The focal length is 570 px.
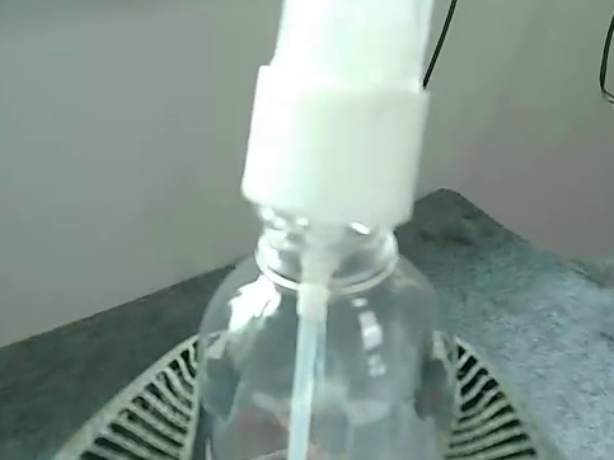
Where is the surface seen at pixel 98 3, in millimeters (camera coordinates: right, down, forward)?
(-120, -130, 331)

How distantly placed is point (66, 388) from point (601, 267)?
1.235 ft

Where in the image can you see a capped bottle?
[323, 343]

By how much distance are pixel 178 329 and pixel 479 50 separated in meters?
0.34

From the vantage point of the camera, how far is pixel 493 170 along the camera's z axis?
0.58 metres

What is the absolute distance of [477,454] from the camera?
3.55 inches

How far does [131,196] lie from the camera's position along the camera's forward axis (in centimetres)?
39.7

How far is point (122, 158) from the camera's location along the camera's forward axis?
1.252 feet

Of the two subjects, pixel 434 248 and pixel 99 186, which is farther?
pixel 434 248

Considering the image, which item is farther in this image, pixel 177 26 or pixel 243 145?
pixel 243 145

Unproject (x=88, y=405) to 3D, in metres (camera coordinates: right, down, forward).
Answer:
(-0.132, 0.106, 0.348)

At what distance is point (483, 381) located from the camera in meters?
0.10

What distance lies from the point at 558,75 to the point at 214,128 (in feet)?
1.17

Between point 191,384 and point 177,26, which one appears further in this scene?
point 177,26

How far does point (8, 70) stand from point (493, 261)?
0.36 meters

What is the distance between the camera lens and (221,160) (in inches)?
16.52

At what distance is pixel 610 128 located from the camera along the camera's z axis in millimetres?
649

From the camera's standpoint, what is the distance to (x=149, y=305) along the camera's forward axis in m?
0.42
